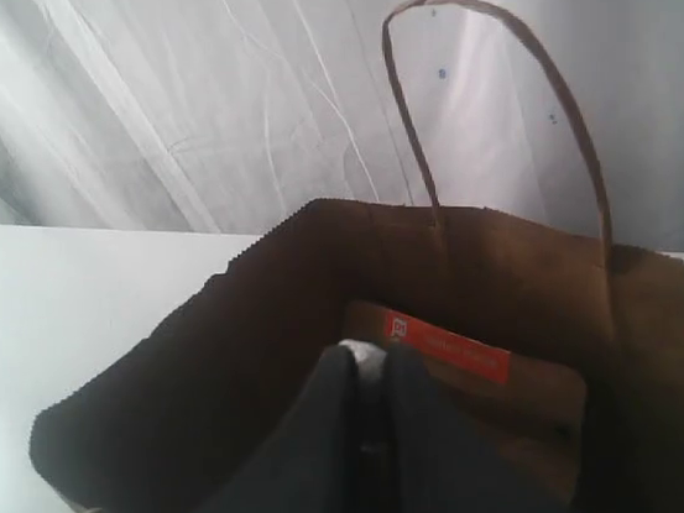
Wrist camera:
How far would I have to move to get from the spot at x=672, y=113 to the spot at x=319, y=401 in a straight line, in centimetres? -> The estimated distance from the spot at x=319, y=401 to the spot at x=672, y=113 is 53.8 centimetres.
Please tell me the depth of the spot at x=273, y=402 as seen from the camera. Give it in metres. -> Looking through the camera, the spot at x=273, y=402 is about 0.301 metres away.
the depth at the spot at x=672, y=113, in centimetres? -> In this image, the depth of the spot at x=672, y=113 is roughly 52.3 centimetres.
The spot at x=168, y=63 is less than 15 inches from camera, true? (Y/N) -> N
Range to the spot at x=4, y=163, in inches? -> The spot at x=4, y=163 appears at a camera distance of 40.0 inches.
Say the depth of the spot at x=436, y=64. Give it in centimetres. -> From where the picture was taken, the spot at x=436, y=64 is about 57.4 centimetres away.
